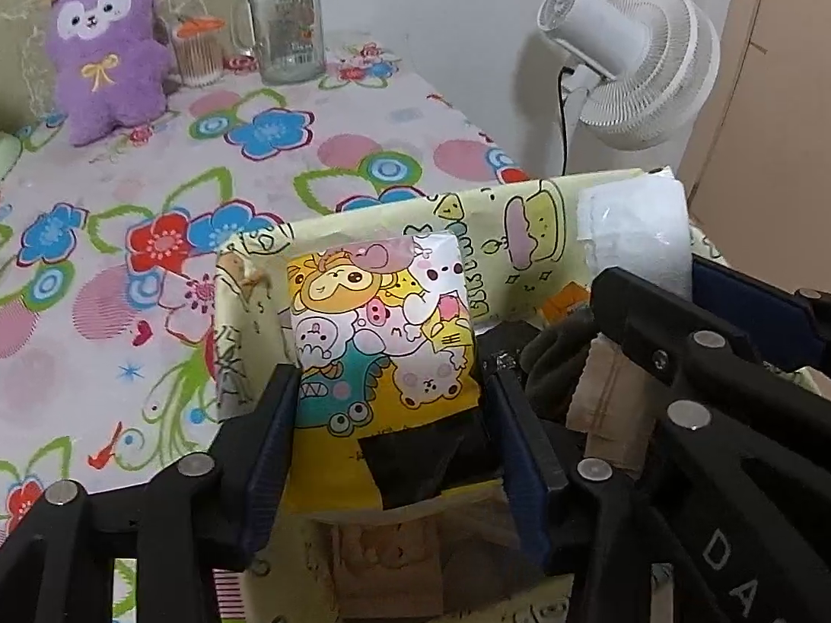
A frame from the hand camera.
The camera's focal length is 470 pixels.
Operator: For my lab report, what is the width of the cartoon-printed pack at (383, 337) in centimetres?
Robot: 4.1 centimeters
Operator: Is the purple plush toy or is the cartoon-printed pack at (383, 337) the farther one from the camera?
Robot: I think the purple plush toy.
